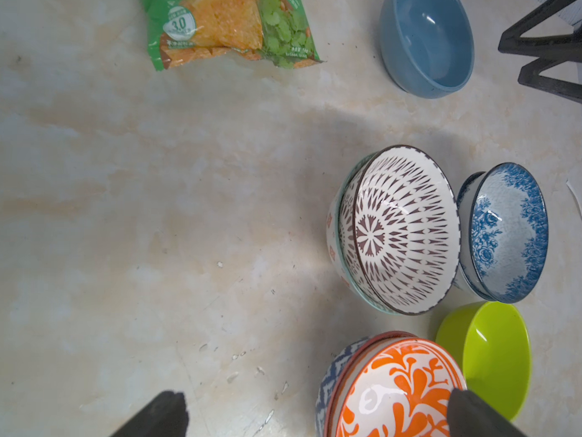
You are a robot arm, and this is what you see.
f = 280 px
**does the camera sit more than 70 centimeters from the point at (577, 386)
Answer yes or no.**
no

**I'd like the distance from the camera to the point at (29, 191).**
around 16.8 centimeters

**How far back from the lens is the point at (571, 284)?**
around 44.0 centimeters

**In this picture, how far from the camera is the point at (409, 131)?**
around 30.9 centimeters

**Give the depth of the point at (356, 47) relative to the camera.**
around 29.0 centimeters

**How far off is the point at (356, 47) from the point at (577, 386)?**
around 58.0 centimeters

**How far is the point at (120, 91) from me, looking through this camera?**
around 19.4 centimeters

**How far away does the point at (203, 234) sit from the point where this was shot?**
around 20.4 centimeters

